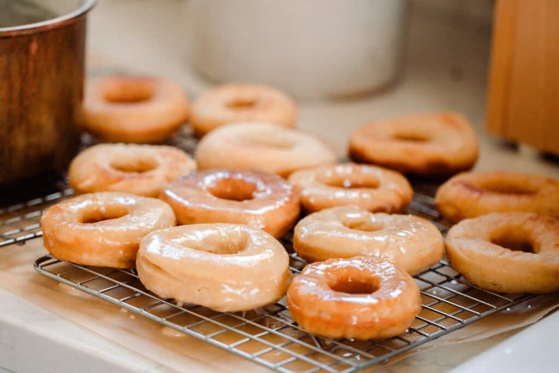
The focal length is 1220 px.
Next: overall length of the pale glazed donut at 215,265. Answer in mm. 93 mm
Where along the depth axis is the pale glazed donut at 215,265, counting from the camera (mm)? 729 mm
